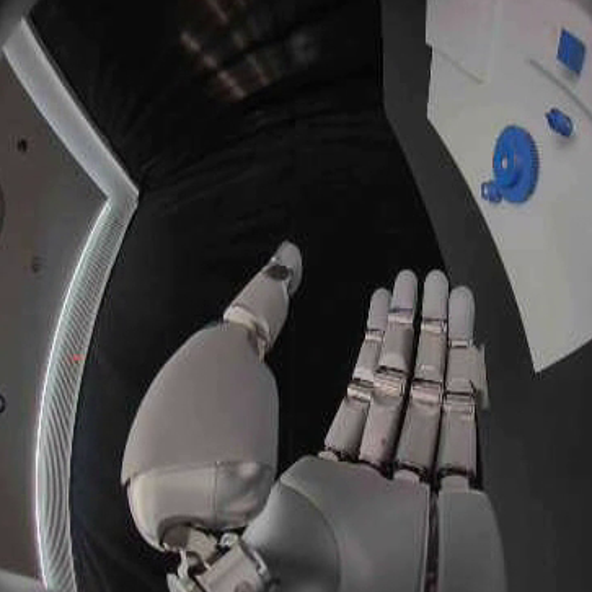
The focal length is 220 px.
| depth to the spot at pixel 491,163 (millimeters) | 175 |
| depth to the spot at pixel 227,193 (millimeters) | 1147 |
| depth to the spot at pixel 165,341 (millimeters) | 908 |
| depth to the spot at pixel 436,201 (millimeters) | 356 |
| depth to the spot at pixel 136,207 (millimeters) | 1486 |
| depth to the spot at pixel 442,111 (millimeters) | 261 |
